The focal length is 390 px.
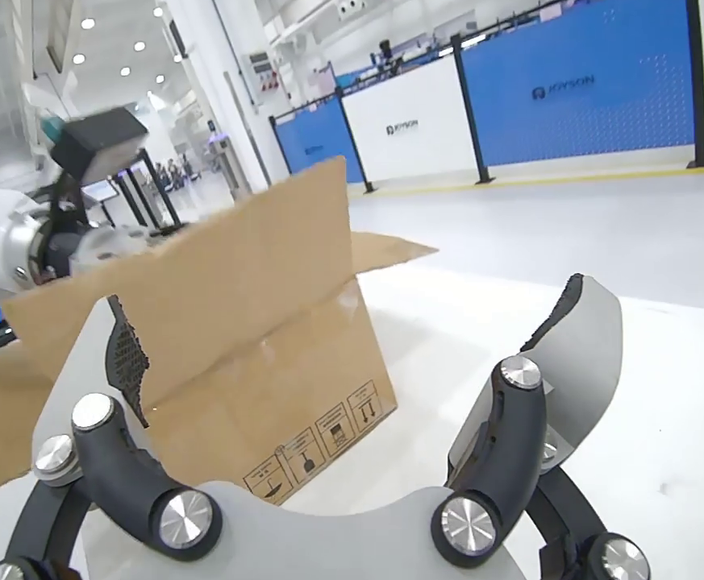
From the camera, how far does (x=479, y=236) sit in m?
2.339

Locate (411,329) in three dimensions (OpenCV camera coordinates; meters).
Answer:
(0.076, 0.056, 0.545)

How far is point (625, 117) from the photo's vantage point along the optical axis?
238.8 centimetres

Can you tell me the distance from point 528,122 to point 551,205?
0.842 m

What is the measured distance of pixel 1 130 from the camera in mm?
5226

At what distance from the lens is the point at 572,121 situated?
260.6 centimetres

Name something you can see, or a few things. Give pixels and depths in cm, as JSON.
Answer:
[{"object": "box", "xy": [297, 362], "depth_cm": 33.6}]

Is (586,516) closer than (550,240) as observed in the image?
Yes

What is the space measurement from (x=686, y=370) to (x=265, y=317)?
382mm

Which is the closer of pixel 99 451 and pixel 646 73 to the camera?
pixel 99 451

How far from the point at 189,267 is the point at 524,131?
3202 millimetres

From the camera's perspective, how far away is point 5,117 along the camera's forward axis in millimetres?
5214

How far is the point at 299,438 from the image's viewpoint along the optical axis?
1.166 ft

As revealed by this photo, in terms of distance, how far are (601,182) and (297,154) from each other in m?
3.345

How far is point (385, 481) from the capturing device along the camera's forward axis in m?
0.354

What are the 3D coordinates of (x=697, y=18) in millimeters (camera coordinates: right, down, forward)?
(1905, -1479, 1878)

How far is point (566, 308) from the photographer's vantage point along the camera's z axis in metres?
0.088

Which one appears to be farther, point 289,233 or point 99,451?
point 289,233
